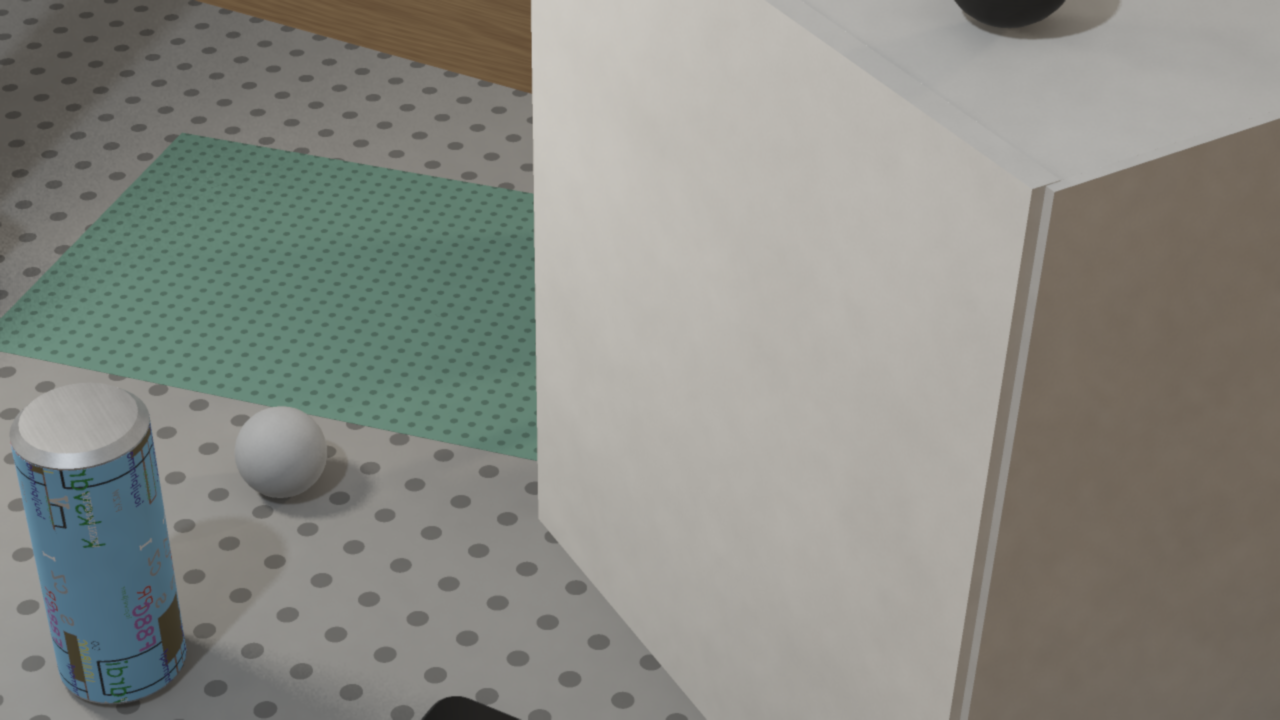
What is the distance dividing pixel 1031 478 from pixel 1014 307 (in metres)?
0.07

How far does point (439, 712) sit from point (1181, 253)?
0.38 m

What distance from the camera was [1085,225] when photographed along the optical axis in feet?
1.83

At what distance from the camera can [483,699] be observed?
33.25 inches

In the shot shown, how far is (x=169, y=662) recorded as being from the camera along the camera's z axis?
83.8cm

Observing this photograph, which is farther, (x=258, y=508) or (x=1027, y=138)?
(x=258, y=508)

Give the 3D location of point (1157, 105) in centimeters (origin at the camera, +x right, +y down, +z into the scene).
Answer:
(15.1, -7.4, 58.5)

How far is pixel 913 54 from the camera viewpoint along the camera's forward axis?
0.61 m

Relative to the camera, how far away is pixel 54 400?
78.6 centimetres

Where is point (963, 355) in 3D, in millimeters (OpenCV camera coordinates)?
(96, -1, 596)

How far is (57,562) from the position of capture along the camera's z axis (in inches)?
31.07

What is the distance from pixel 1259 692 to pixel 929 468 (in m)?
0.22

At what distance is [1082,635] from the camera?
674 millimetres

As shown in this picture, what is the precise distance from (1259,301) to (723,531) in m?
0.23

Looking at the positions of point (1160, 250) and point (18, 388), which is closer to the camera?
point (1160, 250)

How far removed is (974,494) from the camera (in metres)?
0.61

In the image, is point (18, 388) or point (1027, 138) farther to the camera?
point (18, 388)

